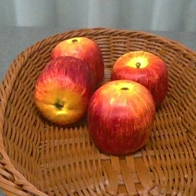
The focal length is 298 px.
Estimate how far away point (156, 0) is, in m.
0.65
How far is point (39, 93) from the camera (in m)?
0.31
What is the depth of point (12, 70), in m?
0.33
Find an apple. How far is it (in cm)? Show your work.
Position in the image: (120, 115)
Edge pixels: (117, 154), (124, 79)
Apparent span = sqrt((124 - 117)**2 + (154 - 79)**2) = 75 px
Real span ~ 7.3 cm
Depth = focal length * real span / apparent span = 298 * 7.3 / 75 = 29.0 cm
